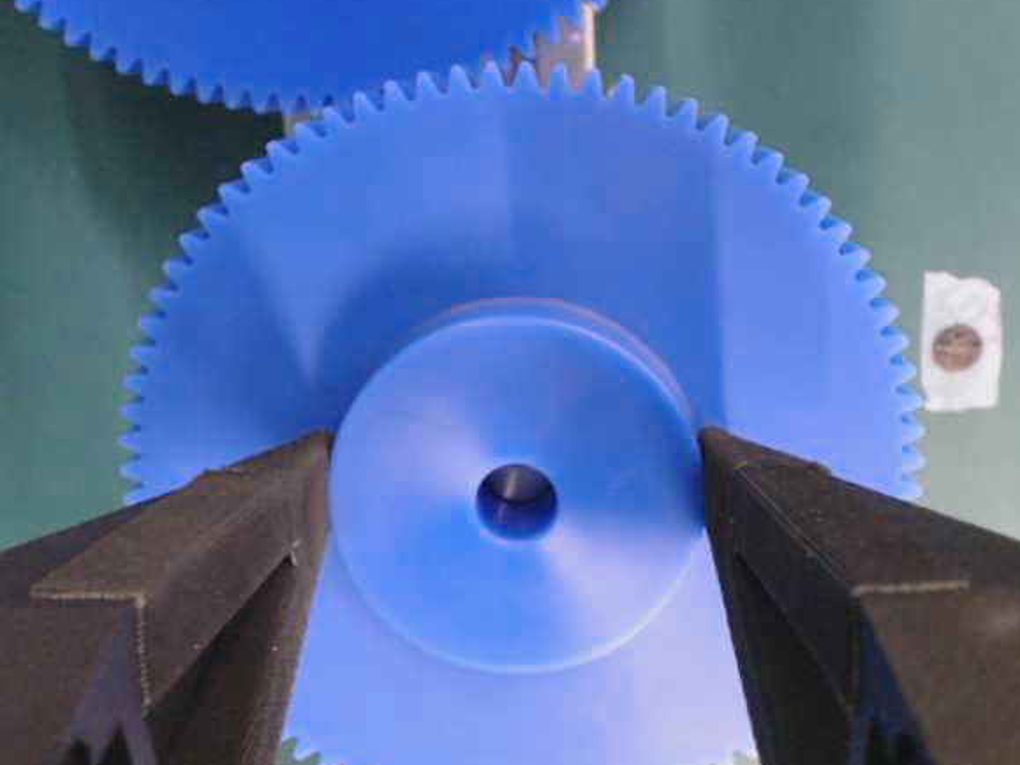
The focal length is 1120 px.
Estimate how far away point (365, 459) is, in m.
0.16
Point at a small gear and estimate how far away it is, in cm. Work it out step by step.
Position in the image: (517, 497)
Endpoints: (130, 430), (910, 417)
Span in the image = sqrt((910 - 130)**2 + (430 - 417)**2) = 780 px
True span ~ 11.9 cm
Distance = focal length * true span / span in the image = 1120 * 11.9 / 780 = 17.1 cm
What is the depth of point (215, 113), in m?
0.25
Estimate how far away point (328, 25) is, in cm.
20.1
